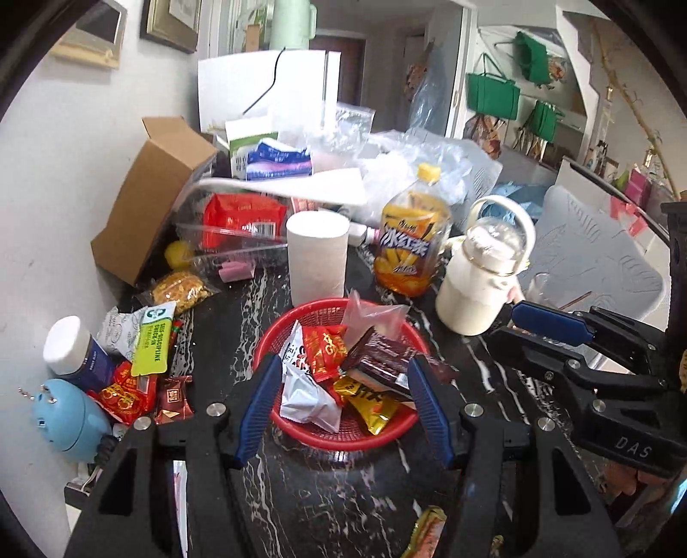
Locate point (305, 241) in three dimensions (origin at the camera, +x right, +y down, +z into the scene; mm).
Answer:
(-42, -55, 292)

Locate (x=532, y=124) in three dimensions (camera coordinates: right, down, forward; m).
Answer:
(1.662, -1.450, 1.499)

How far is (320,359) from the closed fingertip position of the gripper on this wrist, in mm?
135

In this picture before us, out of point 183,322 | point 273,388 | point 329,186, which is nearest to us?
point 273,388

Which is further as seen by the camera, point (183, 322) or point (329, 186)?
point (329, 186)

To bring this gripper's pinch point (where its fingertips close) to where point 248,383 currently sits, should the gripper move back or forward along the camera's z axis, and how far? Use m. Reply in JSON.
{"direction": "back", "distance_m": 0.041}

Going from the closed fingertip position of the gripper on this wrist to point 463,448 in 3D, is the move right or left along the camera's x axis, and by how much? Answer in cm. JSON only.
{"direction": "right", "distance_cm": 3.6}

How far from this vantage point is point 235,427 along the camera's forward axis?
2.72 inches

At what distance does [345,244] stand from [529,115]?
2525 millimetres

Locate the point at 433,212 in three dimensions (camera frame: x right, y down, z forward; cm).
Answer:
(11.8, -10.1, 31.7)

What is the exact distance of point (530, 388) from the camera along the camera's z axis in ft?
0.950

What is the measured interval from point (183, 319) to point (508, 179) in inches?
88.13

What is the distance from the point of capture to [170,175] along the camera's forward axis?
275 mm

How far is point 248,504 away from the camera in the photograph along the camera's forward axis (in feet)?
0.593

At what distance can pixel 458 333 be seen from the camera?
0.352 meters

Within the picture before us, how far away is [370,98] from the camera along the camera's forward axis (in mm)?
2785

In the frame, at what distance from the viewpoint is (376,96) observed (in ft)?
8.740

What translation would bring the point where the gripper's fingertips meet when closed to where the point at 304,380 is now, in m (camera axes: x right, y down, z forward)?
(-0.036, 0.050, 0.108)

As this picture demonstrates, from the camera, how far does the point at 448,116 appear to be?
1524 millimetres

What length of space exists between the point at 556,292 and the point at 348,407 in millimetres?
337

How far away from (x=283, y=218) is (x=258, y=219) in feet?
0.141

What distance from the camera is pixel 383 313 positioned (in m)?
0.276

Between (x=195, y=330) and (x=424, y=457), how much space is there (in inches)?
13.22

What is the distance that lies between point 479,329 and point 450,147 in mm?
588

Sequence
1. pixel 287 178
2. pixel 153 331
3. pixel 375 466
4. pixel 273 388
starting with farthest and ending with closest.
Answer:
pixel 287 178 → pixel 153 331 → pixel 375 466 → pixel 273 388

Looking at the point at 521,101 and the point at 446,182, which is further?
the point at 521,101

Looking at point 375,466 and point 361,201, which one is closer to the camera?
point 375,466
